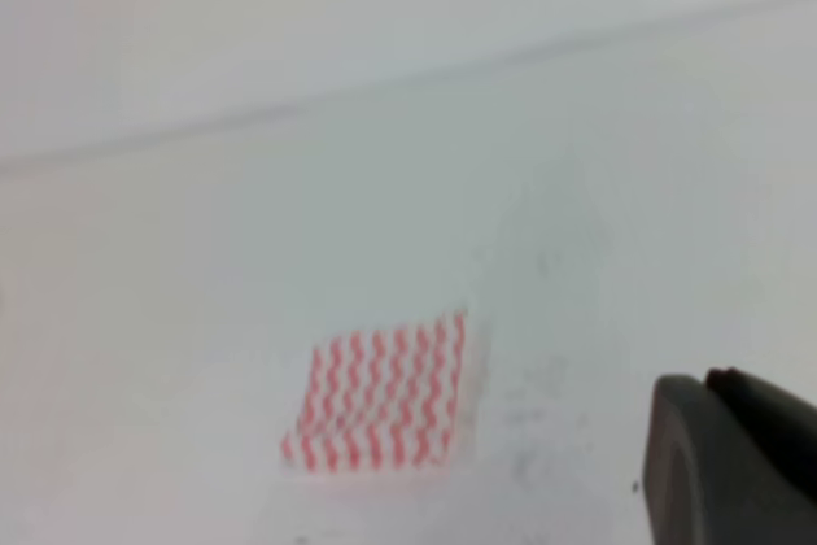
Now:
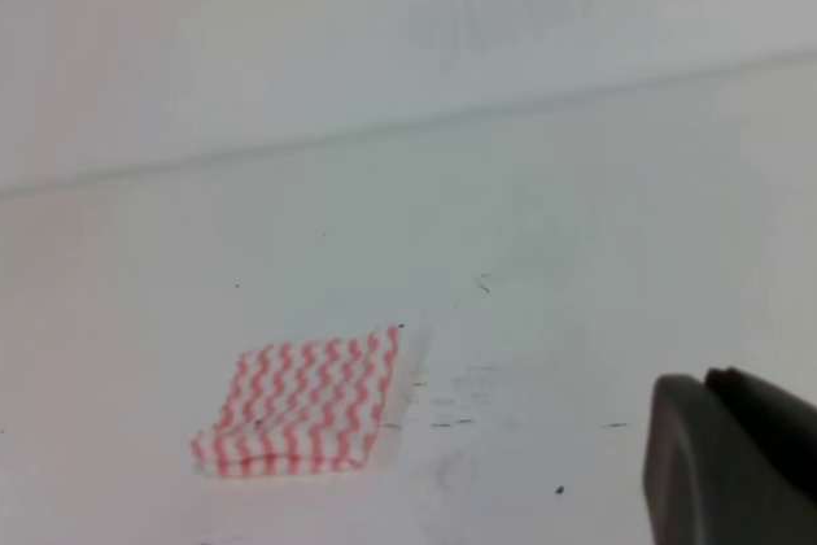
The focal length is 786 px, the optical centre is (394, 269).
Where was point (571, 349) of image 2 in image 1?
[634, 337]
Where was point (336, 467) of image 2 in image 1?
[418, 463]
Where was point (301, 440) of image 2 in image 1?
[383, 439]
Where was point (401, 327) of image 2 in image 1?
[465, 315]
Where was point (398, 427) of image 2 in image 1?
[473, 421]
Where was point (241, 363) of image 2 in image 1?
[316, 356]
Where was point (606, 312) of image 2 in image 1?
[667, 295]
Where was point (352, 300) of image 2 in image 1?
[414, 286]
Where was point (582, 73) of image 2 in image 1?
[630, 23]
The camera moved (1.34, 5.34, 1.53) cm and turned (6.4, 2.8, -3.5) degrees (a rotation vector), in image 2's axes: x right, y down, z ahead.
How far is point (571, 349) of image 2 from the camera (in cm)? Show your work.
In image 1: (634, 337)
Lens distortion: small
Without the rotation = (634, 337) rotated by (-6.4, -2.8, 3.5) degrees = (589, 439)
Parallax in y = 439 - 349 = 90 px
Pixels from centre = 439 - 269 = 170 px
Depth = (focal length * move down - pixels from centre * move ahead) / parallax = (786 * 5.34 - 170 * 1.53) / 90 = (4197.24 - 260.1) / 90 = 3937.14 / 90 = 43.7 cm
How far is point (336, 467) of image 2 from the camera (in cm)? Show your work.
In image 1: (418, 463)
Lens distortion: small
Without the rotation = (418, 463) rotated by (-6.4, -2.8, 3.5) degrees = (365, 559)
Parallax in y = 559 - 467 = 92 px
Pixels from centre = 559 - 269 = 290 px
Depth = (focal length * move down - pixels from centre * move ahead) / parallax = (786 * 5.34 - 290 * 1.53) / 92 = (4197.24 - 443.7) / 92 = 3753.54 / 92 = 40.8 cm
